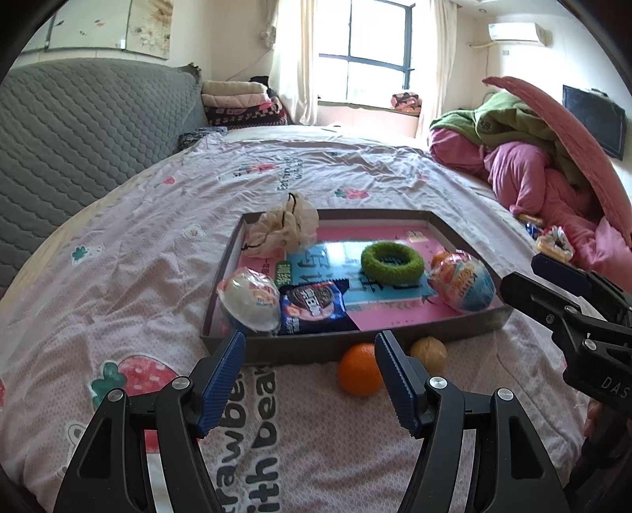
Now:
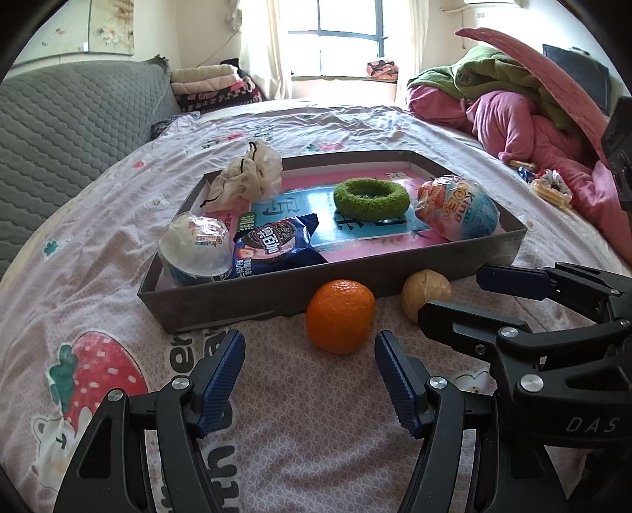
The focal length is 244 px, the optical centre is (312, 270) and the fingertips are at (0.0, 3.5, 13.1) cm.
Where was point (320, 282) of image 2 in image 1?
[352, 343]
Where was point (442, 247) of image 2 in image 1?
[444, 321]
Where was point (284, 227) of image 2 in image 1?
[323, 291]
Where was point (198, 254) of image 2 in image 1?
[259, 313]
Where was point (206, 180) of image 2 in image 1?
[244, 220]
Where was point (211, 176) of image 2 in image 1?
[249, 217]
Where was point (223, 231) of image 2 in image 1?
[275, 290]
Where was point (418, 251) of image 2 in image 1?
[426, 324]
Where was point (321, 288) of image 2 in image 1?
[351, 347]
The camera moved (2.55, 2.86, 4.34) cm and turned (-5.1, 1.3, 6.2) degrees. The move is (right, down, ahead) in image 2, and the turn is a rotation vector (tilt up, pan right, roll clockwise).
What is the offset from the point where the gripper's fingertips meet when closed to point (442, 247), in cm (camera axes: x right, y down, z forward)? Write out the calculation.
Match in image 1: (444, 321)
Lens distortion: too large to triangulate
Depth ≈ 13.7 cm
Right of the camera ≈ 8.1 cm
Down from the camera ≈ -1.5 cm
From the fingertips = (right, down, depth) - fingertips = (8.1, -1.5, 13.7) - (0.0, 3.5, 13.1) = (8.1, -5.0, 0.6) cm
Would the fingertips close on that exact spot? no
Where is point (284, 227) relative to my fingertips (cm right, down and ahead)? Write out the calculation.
Match in image 1: (323, 291)
Lens distortion: small
Corrected for the turn = (323, 291) rotated by (5.1, -1.3, -6.2) degrees = (318, 268)
Shift in y = 268 - 227 = 41 px
Pixels from centre = 268 - 270 = -2 px
Depth = (focal length * move down - pixels from centre * move ahead) / shift = (244 * 2.86 - (-2) * 4.34) / 41 = (697.84 - (-8.68)) / 41 = 706.52 / 41 = 17.2 cm
Right of the camera = (x - centre x) * depth / focal length = (284 - 312) * 17.2 / 244 = -2.0 cm
Down from the camera = (y - centre y) * depth / focal length = (227 - 270) * 17.2 / 244 = -3.0 cm
From the fingertips = (right, down, depth) - fingertips = (-2.0, -3.0, 17.2) - (0.0, 3.5, 13.1) = (-2.0, -6.5, 4.1) cm
Would the fingertips close on that exact spot? no
